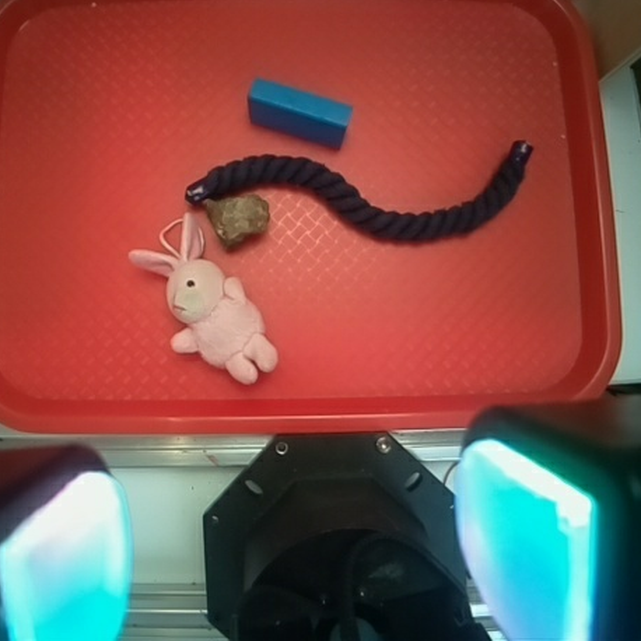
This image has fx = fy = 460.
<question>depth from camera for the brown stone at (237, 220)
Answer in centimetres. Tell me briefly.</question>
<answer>In camera coordinates, the brown stone at (237, 220) has a depth of 26.7 centimetres.</answer>
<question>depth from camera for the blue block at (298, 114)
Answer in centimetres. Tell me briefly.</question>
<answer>In camera coordinates, the blue block at (298, 114) has a depth of 26.6 centimetres.</answer>
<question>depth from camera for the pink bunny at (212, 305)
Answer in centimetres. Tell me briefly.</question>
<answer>In camera coordinates, the pink bunny at (212, 305) has a depth of 25.4 centimetres.</answer>
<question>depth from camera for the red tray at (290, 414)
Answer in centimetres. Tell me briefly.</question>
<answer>In camera coordinates, the red tray at (290, 414) has a depth of 26.7 centimetres.</answer>
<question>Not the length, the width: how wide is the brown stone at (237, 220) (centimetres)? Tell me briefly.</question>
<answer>To fit around the brown stone at (237, 220), the fingers should spread 3.4 centimetres.</answer>
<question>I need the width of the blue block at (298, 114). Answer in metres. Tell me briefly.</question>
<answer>A grasp on the blue block at (298, 114) requires a jaw opening of about 0.027 metres.</answer>
